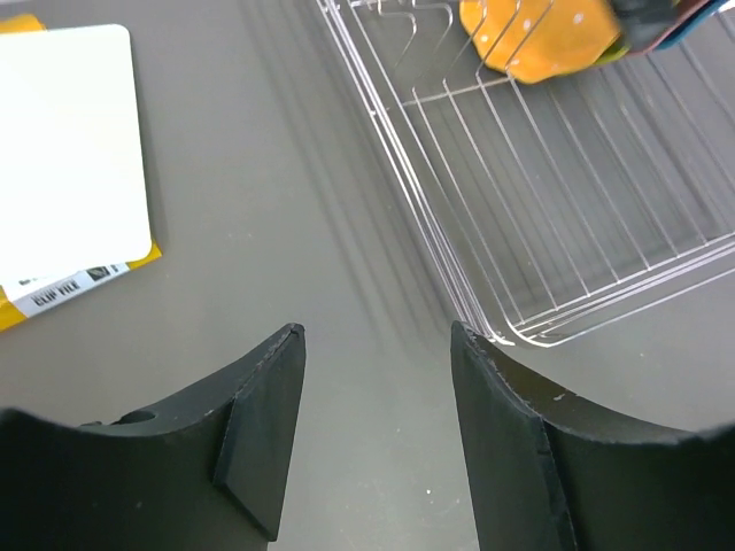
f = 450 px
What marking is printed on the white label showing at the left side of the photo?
The label has black barcode-like markings printed on it.

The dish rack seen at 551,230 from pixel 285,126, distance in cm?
23.7 cm

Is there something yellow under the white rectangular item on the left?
Yes, something yellow.

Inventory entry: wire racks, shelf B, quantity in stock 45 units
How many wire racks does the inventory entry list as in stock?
The entry lists 45 units in stock.

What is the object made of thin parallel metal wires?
A wire dish rack.

